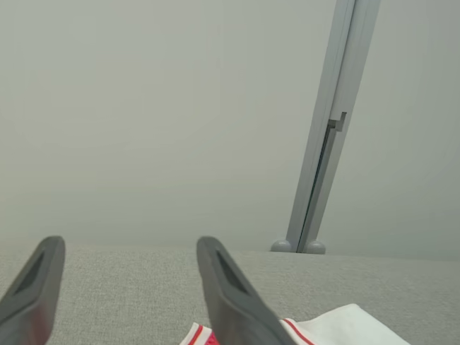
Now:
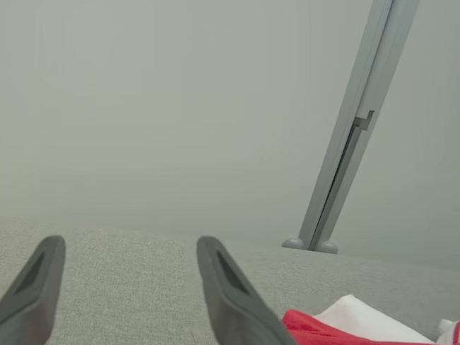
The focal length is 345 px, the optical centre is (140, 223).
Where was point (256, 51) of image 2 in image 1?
[228, 64]
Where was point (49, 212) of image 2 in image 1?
[40, 233]
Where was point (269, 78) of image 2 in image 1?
[243, 89]
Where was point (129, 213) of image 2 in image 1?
[119, 228]
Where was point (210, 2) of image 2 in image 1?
[180, 21]
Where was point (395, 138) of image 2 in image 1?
[369, 137]
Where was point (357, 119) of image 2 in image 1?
[331, 121]
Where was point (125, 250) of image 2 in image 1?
[112, 267]
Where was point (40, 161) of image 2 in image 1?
[28, 184]
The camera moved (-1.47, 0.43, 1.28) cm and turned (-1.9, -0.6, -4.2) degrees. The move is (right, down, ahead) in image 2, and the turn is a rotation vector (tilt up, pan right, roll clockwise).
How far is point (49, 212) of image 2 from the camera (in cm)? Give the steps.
In image 1: (40, 233)
Lens distortion: small
Without the rotation = (40, 233) rotated by (1.9, 0.6, 4.2) degrees = (44, 214)
Disparity in x = 44 - 49 = -5 px, too small to triangulate
Estimated depth ~ 74.3 cm
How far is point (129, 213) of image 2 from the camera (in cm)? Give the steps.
In image 1: (119, 228)
Lens distortion: small
Without the rotation = (119, 228) rotated by (1.9, 0.6, 4.2) degrees = (123, 215)
Disparity in x = 123 - 129 = -6 px, too small to triangulate
Estimated depth ~ 72.4 cm
